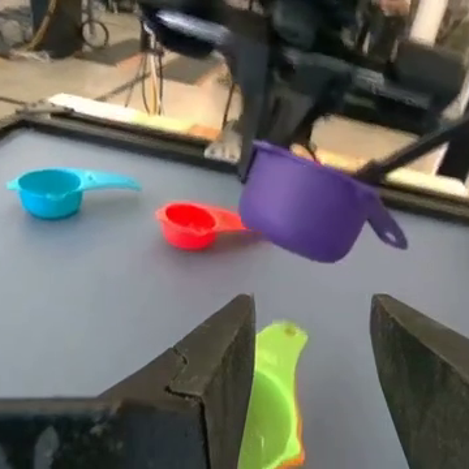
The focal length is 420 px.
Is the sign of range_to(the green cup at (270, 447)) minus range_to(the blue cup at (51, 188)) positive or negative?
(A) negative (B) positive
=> (A) negative
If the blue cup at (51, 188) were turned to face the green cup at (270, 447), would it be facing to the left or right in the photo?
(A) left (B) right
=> (B) right
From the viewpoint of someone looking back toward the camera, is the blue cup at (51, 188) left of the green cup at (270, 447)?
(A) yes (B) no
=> (B) no
